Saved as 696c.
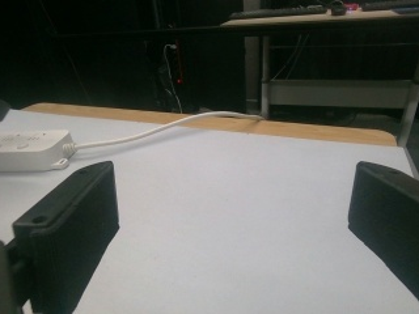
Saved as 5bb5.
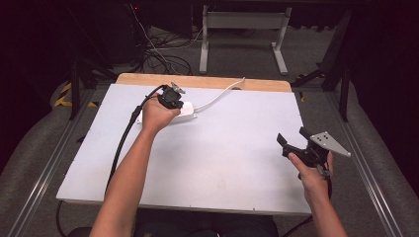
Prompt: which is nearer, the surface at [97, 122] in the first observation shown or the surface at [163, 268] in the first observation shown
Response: The surface at [163, 268] in the first observation shown is closer to the camera.

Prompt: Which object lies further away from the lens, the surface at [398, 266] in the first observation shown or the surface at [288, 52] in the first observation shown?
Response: Farther: the surface at [288, 52] in the first observation shown

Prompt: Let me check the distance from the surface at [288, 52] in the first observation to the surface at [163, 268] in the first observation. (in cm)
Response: Approximately 226 centimetres.

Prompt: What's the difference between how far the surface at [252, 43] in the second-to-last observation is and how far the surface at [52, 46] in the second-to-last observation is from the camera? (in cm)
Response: About 53 centimetres.

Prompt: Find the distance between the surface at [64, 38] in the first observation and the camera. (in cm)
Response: 135 centimetres.

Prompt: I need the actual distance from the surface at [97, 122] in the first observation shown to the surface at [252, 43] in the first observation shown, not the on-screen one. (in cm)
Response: The distance is about 165 centimetres.

